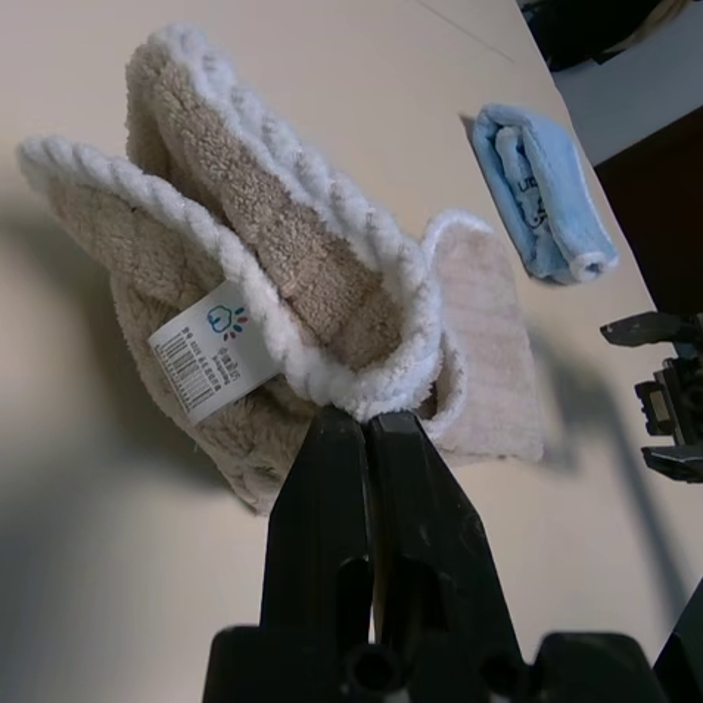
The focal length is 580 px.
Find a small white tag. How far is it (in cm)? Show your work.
Location: (212, 351)
Edge pixels: (190, 307), (242, 397)
Span in the image = √((242 - 190)² + (397 - 307)²) = 104 px
Real span ≈ 2.4 cm
Depth = focal length · real span / span in the image = 580 · 2.4 / 104 = 13.4 cm
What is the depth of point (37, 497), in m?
0.177
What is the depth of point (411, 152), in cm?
42.4
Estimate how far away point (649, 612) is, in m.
0.421
